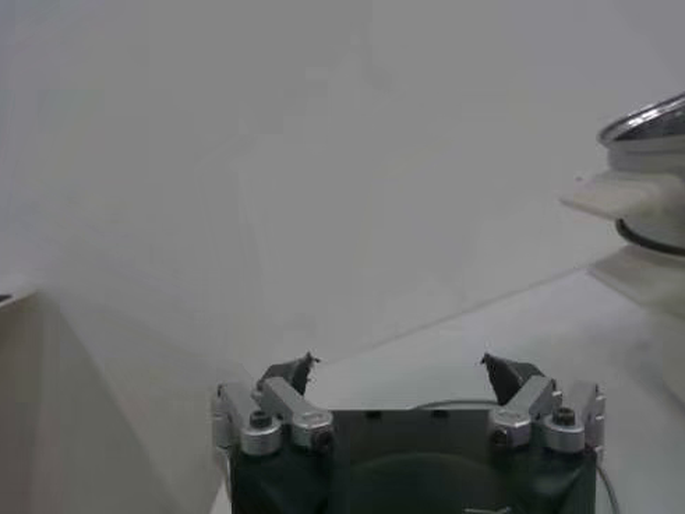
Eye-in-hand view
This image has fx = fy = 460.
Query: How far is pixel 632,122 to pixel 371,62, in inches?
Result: The 3D distance between pixel 632,122 and pixel 371,62 comes to 12.6in.
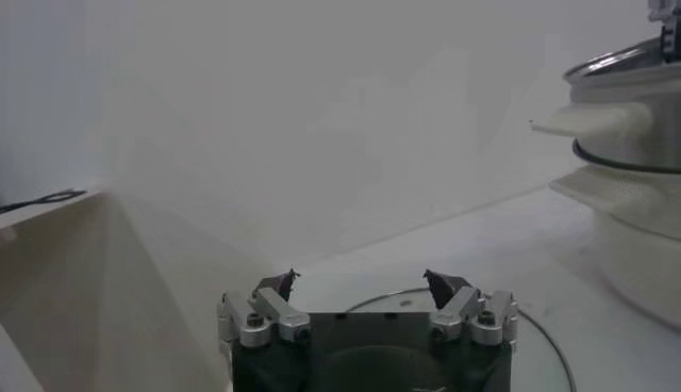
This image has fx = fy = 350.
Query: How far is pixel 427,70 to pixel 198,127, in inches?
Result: The 3D distance between pixel 427,70 and pixel 198,127 comes to 15.4in.
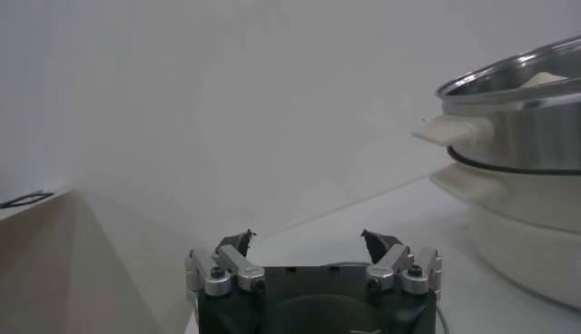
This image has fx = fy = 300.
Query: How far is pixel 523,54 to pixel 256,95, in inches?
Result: The 3D distance between pixel 523,54 and pixel 256,95 comes to 17.0in.
